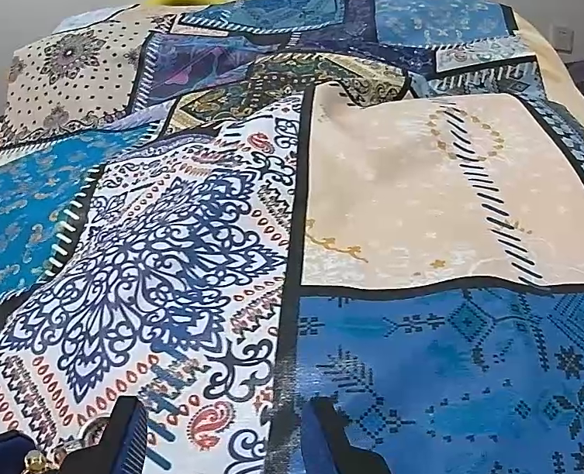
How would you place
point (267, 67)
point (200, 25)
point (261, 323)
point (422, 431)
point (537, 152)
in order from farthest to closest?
point (200, 25)
point (267, 67)
point (537, 152)
point (261, 323)
point (422, 431)

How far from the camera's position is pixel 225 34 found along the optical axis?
67.6cm

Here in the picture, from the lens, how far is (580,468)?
0.400ft

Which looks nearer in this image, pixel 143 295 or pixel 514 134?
pixel 143 295

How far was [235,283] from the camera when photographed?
0.655ft

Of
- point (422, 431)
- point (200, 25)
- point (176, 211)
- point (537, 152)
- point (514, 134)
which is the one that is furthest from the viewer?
point (200, 25)

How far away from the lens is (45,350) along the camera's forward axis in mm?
181

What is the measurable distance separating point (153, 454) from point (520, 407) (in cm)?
12.5

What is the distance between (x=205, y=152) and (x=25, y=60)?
21.65 inches

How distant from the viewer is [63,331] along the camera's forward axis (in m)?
0.186

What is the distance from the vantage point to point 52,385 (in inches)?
6.69

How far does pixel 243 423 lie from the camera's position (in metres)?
0.148

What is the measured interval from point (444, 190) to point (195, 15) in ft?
1.992

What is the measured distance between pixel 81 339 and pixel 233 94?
0.336 m

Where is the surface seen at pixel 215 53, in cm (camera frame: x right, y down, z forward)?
(-10.2, -26.5, 64.8)

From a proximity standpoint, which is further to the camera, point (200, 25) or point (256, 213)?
point (200, 25)

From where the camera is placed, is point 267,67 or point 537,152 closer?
point 537,152

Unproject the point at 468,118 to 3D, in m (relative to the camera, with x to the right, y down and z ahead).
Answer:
(0.125, -0.084, 0.313)

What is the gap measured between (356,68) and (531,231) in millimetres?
315

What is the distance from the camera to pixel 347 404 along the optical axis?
0.487ft

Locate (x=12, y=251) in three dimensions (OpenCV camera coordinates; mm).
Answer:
(-202, 6, 307)

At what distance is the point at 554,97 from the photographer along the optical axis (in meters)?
0.458

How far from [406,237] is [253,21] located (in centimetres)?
60.7
